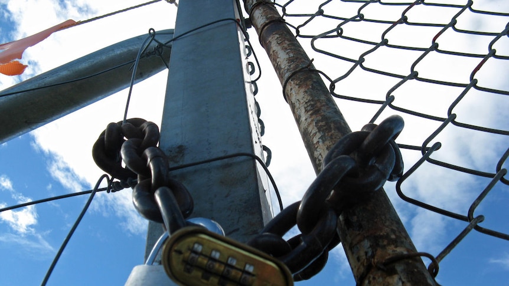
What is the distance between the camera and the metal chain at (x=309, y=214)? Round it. Approx. 29 centimetres.
